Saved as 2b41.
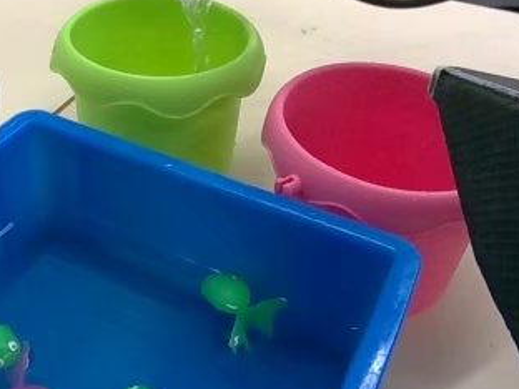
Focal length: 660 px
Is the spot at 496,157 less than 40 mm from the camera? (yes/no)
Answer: No.
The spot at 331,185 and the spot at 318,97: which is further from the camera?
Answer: spot at 318,97
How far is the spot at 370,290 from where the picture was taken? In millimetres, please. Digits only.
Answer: 276
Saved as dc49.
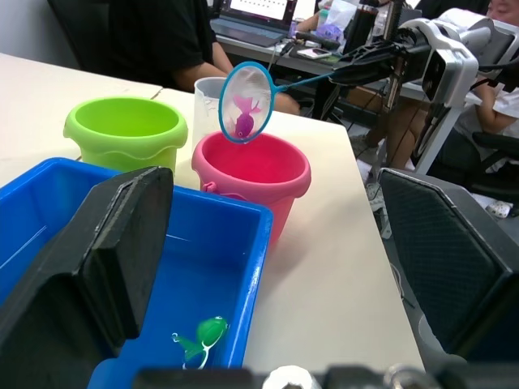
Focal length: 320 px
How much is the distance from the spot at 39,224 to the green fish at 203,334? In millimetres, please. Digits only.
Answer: 162
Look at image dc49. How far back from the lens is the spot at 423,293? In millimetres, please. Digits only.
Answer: 76
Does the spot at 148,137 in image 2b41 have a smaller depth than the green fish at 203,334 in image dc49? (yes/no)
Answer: No.
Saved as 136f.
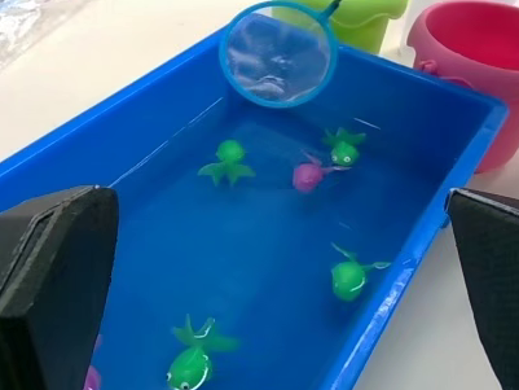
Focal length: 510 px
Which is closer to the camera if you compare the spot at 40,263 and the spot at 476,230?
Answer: spot at 40,263
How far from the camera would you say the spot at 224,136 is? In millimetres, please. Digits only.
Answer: 365
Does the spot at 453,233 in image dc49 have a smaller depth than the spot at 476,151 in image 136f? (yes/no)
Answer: Yes.
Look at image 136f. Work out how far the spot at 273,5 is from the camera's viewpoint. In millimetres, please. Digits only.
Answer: 353
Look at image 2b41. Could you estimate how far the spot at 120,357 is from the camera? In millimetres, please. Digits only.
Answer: 286
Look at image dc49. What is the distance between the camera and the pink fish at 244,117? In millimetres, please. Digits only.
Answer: 301
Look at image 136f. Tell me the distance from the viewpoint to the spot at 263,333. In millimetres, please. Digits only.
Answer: 247
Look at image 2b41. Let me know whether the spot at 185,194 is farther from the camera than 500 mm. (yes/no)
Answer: No.
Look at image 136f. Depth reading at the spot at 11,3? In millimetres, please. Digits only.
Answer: 500
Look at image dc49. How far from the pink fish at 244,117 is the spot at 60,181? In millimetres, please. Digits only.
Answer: 171
